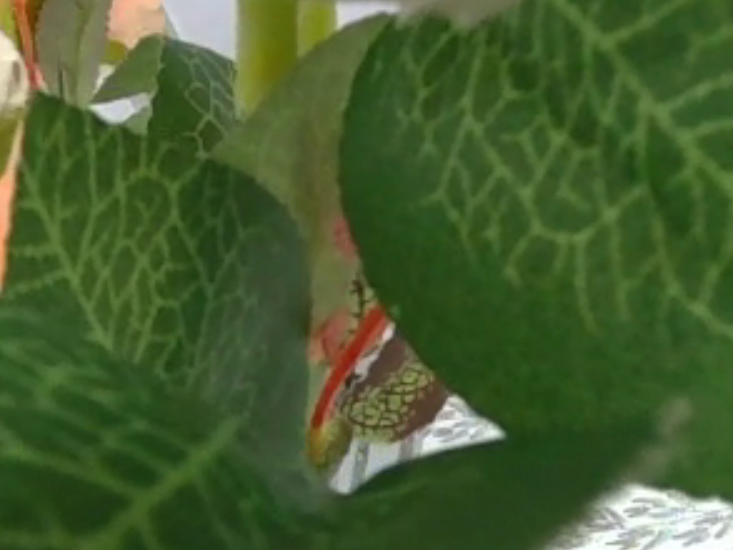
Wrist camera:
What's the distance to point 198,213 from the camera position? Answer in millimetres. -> 90 millimetres
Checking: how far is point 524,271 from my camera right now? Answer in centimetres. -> 7.8 centimetres
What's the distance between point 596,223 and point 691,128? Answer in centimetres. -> 0.9 centimetres
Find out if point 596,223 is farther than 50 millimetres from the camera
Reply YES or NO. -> YES
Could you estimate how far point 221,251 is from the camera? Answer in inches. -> 3.5 inches
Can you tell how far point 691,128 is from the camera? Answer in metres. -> 0.070 metres
